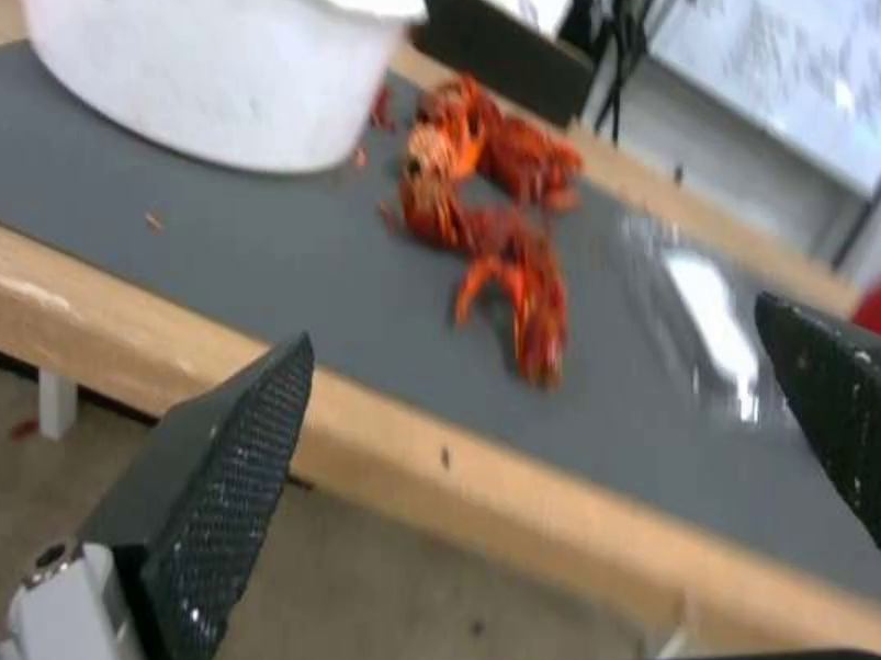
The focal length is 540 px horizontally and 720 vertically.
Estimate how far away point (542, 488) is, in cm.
22.9
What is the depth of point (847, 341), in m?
0.091
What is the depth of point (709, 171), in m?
3.013
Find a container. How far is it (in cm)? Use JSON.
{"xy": [221, 18], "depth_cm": 24.3}
